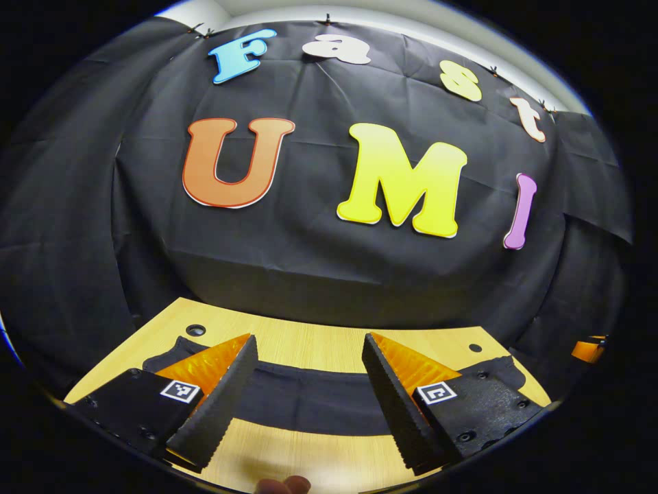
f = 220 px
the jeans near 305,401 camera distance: 0.29 m.
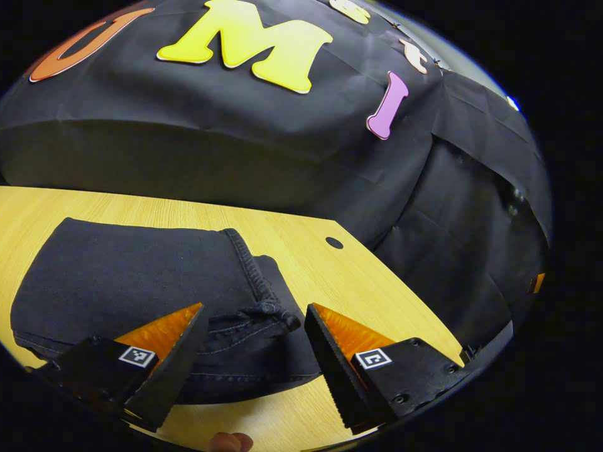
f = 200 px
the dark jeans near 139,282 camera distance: 0.15 m.
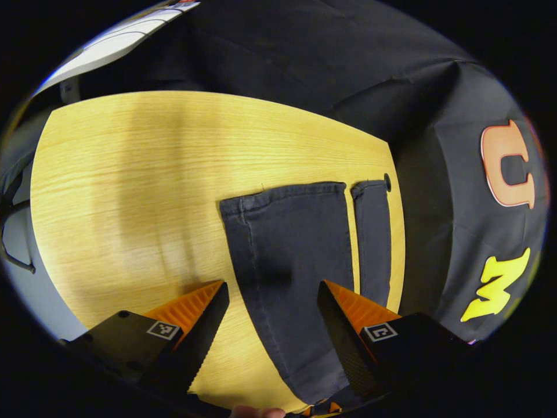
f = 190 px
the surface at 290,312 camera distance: 0.17 m.
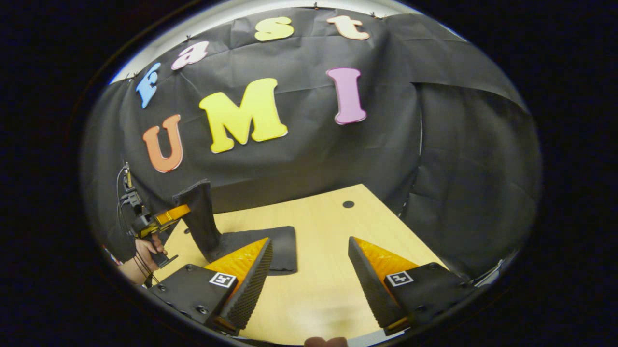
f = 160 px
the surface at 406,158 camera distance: 0.76 m.
